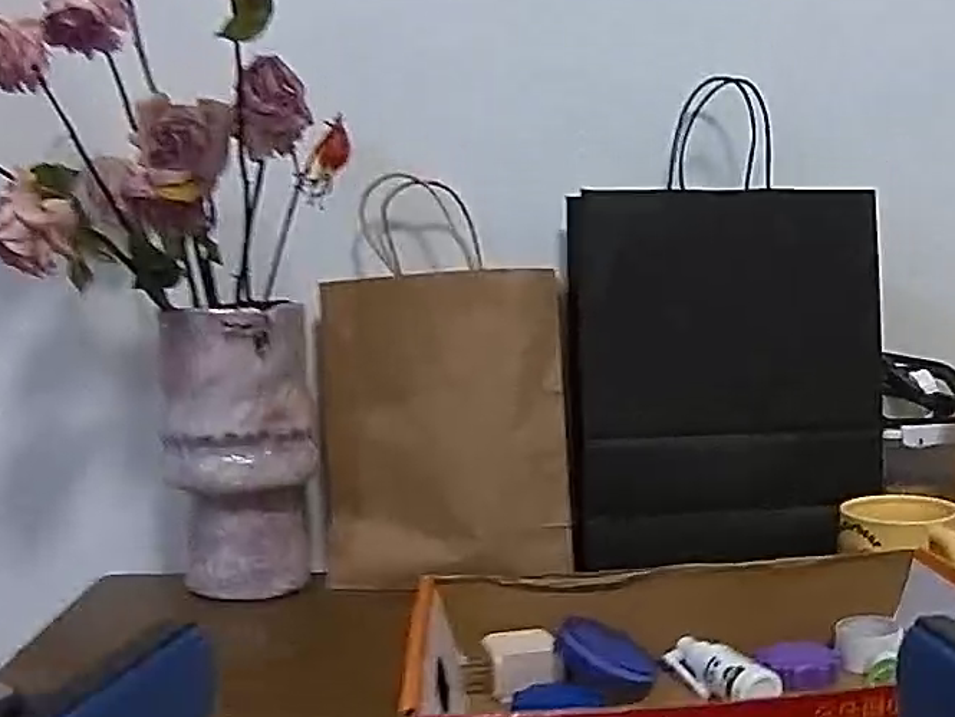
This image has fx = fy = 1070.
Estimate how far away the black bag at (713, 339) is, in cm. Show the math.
Physical size ~ 26.4 cm
Edge pixels: (562, 347), (881, 331)
Apparent size = sqrt((881 - 562)**2 + (347 - 331)**2) = 319 px
Depth = focal length * physical size / apparent size = 1070 * 26.4 / 319 = 88.6 cm
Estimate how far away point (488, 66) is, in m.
0.931
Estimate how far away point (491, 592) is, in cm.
66.5
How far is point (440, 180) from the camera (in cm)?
93.4
